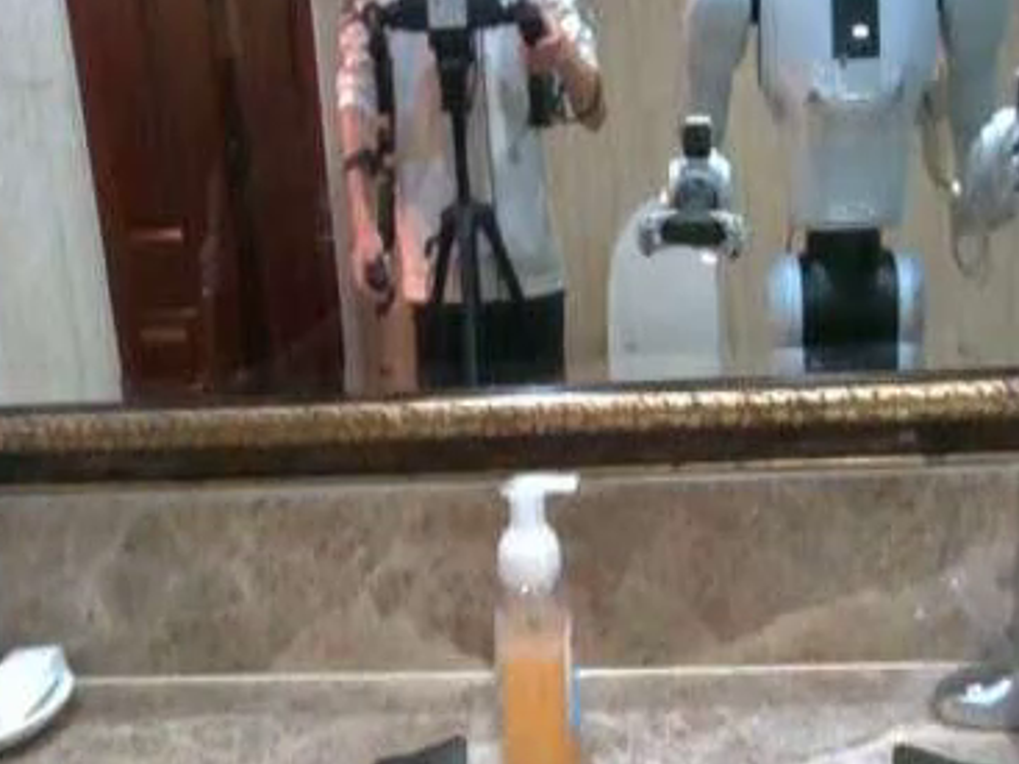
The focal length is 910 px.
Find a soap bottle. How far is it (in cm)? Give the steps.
Pixel: (534, 668)
Opposite edges: (495, 635), (570, 634)
Span in pixels = √((570 − 495)² + (635 − 634)²) = 75 px
True span ≈ 4.5 cm
Distance = focal length × true span ÷ span in pixels = 910 × 4.5 ÷ 75 = 54.6 cm
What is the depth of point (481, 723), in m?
0.612
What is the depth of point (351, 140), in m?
1.521
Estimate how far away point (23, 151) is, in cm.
105.1
